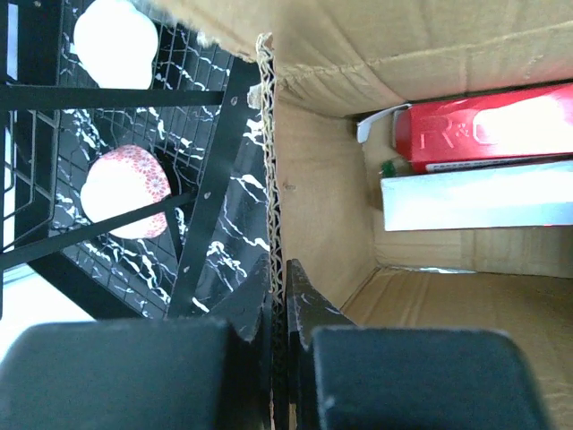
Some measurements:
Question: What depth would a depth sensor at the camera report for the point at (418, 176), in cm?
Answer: About 23.9 cm

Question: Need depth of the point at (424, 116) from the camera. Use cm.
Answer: About 23.3 cm

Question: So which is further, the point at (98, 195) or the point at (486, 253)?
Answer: The point at (98, 195)

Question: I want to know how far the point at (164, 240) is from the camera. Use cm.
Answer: About 47.2 cm

